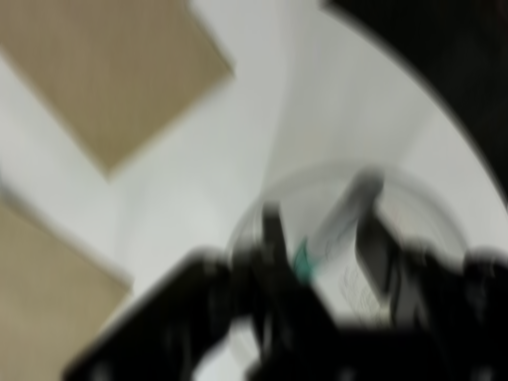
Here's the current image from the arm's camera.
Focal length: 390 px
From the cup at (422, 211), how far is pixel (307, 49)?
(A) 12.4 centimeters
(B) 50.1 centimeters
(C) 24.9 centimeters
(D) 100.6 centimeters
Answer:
(A)
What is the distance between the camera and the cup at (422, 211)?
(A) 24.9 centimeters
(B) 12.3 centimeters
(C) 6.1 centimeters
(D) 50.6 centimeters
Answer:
(A)
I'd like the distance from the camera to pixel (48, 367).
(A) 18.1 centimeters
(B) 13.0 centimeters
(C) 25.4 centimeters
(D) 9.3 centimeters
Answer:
(C)
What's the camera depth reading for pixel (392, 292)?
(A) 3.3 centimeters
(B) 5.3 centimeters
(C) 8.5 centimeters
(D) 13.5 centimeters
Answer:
(D)
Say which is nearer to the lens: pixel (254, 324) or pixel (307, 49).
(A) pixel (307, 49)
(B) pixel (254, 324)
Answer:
(B)
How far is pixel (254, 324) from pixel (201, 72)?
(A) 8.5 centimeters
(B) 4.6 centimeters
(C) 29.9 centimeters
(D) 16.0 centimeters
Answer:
(D)
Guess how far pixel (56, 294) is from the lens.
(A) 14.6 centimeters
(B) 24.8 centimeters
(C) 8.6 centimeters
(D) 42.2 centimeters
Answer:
(B)
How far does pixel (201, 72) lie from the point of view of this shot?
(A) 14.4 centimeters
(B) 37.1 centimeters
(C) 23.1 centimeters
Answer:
(C)
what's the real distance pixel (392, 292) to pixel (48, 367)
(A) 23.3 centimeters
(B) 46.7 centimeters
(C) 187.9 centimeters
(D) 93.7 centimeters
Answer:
(A)
